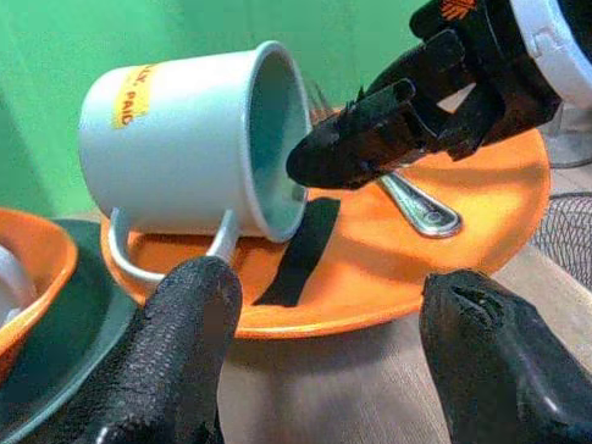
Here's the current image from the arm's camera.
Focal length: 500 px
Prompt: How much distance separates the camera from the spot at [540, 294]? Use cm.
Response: 26.6 cm.

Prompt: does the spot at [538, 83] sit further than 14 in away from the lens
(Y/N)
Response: N.

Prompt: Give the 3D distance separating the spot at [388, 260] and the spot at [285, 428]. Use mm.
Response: Estimated: 87 mm.

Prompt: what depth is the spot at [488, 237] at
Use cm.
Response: It's 22.2 cm away.

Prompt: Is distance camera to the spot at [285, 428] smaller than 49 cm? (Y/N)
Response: Y.

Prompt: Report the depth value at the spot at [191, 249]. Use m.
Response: The depth is 0.233 m.

